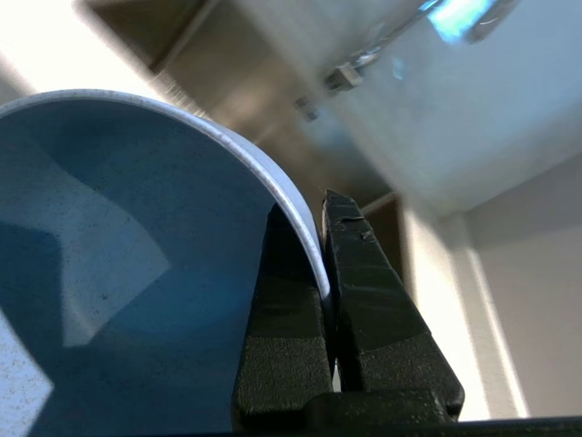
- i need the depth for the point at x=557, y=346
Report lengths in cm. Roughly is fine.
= 51
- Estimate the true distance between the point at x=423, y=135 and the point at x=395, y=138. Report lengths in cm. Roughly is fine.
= 6
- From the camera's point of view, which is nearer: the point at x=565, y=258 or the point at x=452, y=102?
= point at x=565, y=258
